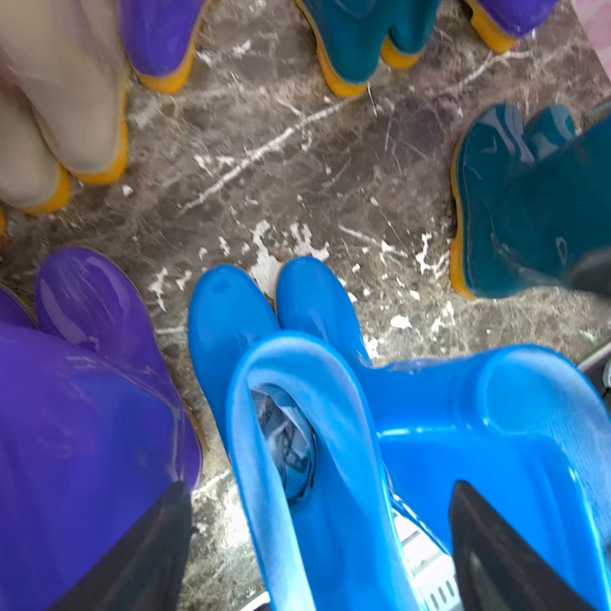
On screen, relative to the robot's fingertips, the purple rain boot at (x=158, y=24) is higher.
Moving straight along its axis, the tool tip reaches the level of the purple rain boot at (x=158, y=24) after 13.4 inches.
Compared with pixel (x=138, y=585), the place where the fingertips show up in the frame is higher.
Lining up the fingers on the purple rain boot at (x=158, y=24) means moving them 6.0 inches left and 6.5 inches up.
